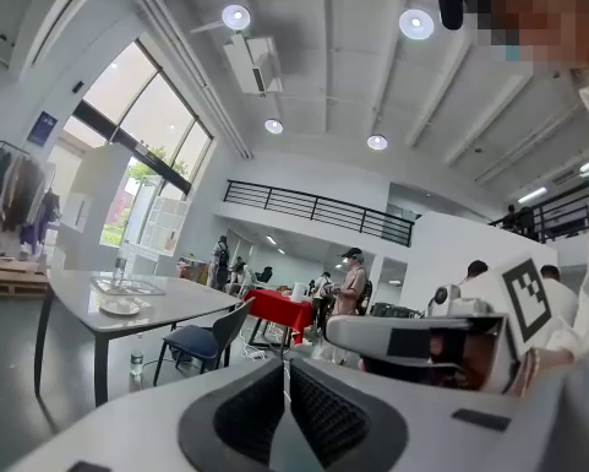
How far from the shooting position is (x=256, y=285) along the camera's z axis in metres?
3.995

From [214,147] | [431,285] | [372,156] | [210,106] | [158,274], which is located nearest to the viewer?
[158,274]

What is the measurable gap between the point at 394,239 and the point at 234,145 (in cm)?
595.1

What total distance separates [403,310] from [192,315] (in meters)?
3.716

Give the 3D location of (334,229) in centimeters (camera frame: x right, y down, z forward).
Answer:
(114.0, -18.4, 519.3)

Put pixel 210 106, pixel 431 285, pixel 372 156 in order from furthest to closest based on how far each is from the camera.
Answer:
1. pixel 372 156
2. pixel 210 106
3. pixel 431 285

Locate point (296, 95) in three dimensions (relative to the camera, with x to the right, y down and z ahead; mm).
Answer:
(111, -4110, 4822)

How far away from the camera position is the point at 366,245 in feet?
16.377

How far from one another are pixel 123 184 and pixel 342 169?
6.039 meters

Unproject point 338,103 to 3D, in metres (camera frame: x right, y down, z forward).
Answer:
(1.300, -3.900, 4.898)

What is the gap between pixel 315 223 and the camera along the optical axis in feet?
17.361

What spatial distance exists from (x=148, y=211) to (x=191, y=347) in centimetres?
406.0

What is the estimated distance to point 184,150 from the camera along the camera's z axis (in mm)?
4403

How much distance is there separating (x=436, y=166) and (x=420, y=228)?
297.8 cm

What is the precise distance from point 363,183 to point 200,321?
5.748 meters

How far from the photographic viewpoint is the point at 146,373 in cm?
91.1

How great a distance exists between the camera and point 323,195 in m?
5.711

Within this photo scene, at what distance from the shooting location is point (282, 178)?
236.34 inches

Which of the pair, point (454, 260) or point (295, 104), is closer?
point (454, 260)

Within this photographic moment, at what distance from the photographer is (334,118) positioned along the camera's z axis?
17.924ft

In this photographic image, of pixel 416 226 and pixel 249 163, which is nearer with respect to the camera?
pixel 416 226

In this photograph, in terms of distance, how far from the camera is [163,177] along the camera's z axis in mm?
3848

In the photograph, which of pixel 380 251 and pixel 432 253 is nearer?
pixel 432 253
